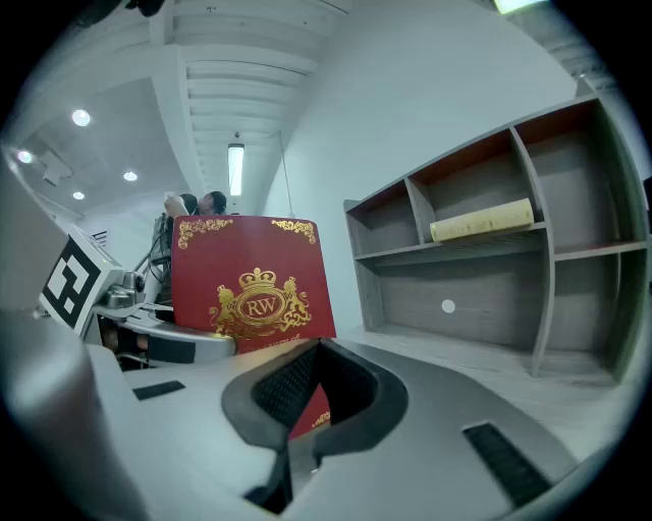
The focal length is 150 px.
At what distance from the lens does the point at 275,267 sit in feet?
0.542

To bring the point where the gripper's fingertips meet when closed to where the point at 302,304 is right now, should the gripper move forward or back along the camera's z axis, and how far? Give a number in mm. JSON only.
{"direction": "forward", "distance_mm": 64}

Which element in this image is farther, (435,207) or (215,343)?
(435,207)

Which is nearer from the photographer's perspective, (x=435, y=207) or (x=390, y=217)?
(x=435, y=207)

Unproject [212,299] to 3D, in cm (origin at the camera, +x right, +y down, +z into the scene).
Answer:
(-10.8, 3.8, 12.4)

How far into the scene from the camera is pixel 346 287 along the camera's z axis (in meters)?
0.971

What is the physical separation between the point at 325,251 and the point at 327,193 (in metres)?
0.411

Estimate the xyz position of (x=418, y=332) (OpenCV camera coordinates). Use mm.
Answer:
(366, 292, 529)

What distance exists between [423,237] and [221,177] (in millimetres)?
2882

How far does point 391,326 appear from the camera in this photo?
25.26 inches

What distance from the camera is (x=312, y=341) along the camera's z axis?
10.1 centimetres

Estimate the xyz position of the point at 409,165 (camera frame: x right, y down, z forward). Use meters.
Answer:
(0.333, -0.381, 0.522)

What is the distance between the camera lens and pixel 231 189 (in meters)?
2.080

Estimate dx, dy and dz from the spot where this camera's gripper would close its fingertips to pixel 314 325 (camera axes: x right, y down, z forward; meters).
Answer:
(-0.007, 0.024, 0.065)

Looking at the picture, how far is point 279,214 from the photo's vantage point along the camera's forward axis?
187.4 centimetres

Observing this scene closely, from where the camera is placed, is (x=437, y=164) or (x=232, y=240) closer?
(x=232, y=240)

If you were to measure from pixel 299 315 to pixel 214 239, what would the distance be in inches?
4.77

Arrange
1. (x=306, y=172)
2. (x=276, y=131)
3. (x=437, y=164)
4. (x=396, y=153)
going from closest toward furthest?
(x=437, y=164) < (x=396, y=153) < (x=306, y=172) < (x=276, y=131)

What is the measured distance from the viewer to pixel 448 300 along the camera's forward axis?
17.50 inches

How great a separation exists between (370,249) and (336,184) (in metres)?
0.501

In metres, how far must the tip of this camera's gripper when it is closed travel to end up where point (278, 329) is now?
0.063

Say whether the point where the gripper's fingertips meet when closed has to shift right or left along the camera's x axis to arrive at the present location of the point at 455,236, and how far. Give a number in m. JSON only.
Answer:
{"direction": "right", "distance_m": 0.284}

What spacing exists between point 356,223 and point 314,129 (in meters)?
0.979

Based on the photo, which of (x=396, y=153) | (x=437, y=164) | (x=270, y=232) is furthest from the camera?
(x=396, y=153)

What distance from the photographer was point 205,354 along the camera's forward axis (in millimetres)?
95

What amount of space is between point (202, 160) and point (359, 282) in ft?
8.555

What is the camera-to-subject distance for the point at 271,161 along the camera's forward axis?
192.5cm
